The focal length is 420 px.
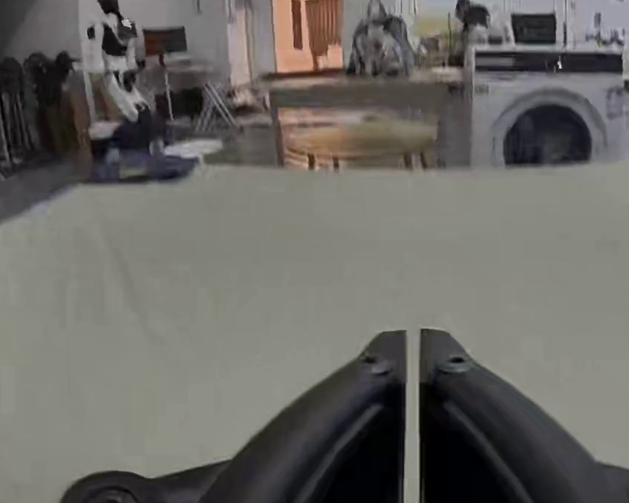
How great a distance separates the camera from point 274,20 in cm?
608.1

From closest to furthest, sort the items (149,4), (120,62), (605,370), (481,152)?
(605,370) → (481,152) → (120,62) → (149,4)

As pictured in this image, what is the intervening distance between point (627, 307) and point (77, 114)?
523.2cm

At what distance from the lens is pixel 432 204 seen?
0.805m

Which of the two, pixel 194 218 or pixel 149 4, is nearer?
pixel 194 218

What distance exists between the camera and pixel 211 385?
1.395 ft

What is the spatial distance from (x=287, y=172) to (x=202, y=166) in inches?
10.43

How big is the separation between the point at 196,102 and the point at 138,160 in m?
4.882

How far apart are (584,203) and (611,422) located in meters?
0.544

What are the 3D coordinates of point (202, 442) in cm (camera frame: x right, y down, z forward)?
(-10.4, 17.3, 36.0)

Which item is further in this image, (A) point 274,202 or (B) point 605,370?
(A) point 274,202

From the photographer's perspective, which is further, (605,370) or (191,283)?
(191,283)

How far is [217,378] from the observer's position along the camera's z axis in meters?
0.435

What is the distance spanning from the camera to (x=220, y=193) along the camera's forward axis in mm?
951

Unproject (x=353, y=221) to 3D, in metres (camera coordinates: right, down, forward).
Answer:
(0.069, -0.054, 0.767)

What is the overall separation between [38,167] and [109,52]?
59.61 inches

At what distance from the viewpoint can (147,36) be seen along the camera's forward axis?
4.688m

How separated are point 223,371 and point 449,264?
34.3 centimetres

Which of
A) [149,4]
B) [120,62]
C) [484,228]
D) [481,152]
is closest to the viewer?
[484,228]

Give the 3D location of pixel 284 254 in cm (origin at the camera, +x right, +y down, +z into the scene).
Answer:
(-4.7, 0.6, 66.9)

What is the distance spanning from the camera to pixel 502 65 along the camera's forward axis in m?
1.263

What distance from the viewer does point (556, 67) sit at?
1.202 meters

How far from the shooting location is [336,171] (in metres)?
1.050
